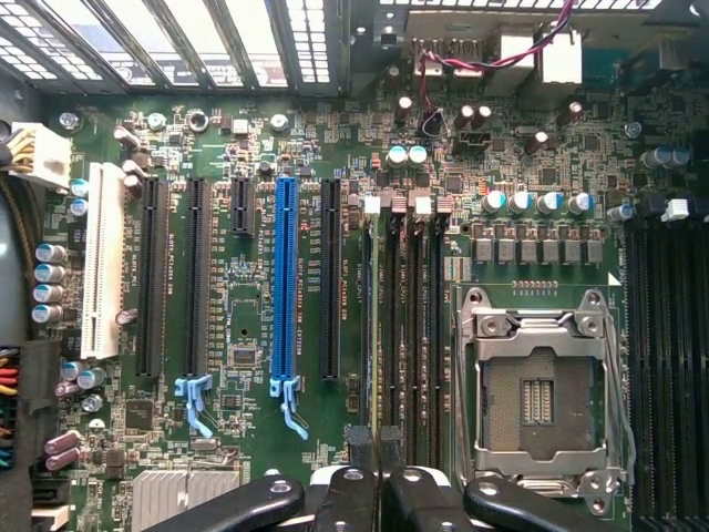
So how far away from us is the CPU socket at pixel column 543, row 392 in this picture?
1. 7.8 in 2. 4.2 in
1.
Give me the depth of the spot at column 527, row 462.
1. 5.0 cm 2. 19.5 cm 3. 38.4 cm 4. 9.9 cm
2.
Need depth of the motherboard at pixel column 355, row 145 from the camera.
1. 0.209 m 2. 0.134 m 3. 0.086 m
1.
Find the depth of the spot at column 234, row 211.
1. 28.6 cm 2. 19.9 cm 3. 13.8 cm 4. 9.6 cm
2.
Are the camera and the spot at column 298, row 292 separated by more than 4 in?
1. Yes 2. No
1.
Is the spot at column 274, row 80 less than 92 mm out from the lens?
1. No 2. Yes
1.
